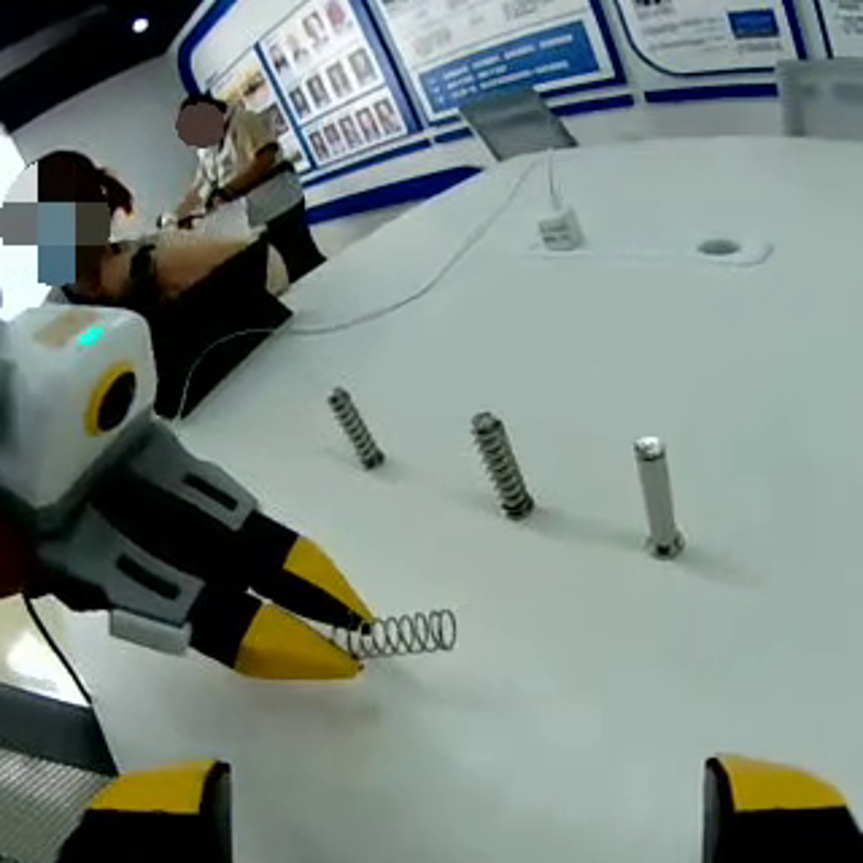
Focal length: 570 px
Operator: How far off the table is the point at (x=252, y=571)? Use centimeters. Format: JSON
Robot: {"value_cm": 6.7}
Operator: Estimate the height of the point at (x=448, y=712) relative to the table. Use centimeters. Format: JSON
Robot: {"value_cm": 0.0}
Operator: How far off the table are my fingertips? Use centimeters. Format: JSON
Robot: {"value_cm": 7.0}
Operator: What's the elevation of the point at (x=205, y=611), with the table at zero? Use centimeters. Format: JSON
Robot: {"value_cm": 8.1}
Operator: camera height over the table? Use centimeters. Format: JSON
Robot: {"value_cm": 19.3}
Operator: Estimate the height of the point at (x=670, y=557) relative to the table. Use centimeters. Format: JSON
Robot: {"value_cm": 0.0}
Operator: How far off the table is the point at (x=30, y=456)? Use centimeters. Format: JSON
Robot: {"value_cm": 16.2}
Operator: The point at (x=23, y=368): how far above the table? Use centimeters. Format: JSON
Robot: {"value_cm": 18.5}
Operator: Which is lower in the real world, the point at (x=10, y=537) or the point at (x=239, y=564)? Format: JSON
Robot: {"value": "point at (x=239, y=564)"}
